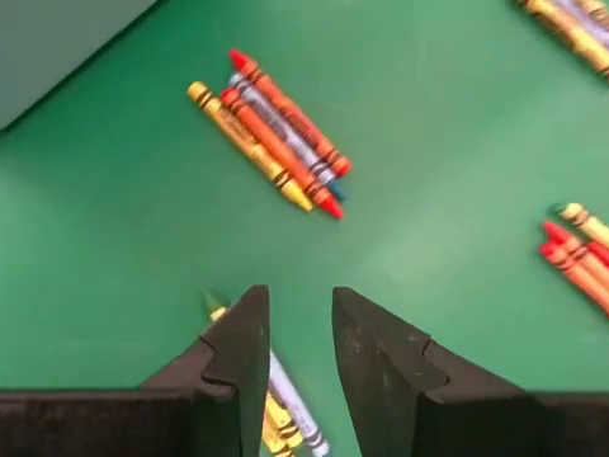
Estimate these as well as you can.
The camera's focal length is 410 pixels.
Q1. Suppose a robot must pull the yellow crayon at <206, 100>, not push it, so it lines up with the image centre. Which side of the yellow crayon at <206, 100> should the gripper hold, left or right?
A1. Right

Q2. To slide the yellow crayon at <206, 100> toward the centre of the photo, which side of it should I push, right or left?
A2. Left

